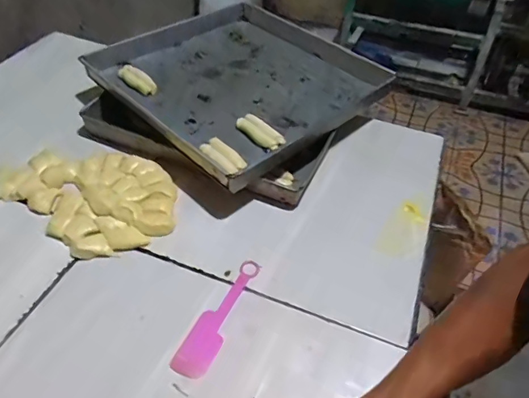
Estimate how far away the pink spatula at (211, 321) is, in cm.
58.1
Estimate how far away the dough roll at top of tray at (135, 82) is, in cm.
84.9
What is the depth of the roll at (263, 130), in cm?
76.3
